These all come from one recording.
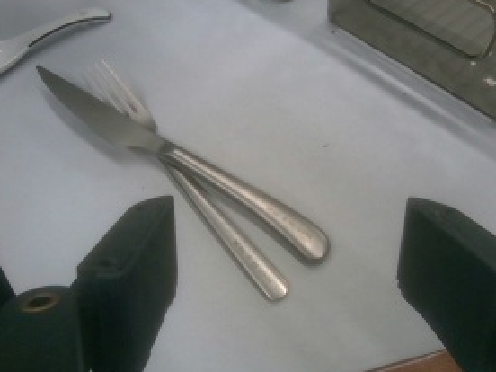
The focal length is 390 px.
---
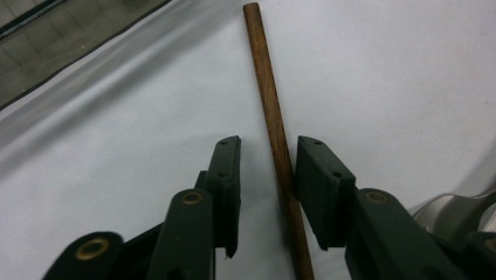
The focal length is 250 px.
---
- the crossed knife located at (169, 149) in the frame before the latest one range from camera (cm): 23.5
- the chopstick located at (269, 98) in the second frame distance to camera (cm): 11.0
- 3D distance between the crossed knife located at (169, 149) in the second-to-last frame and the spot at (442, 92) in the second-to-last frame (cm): 17.2
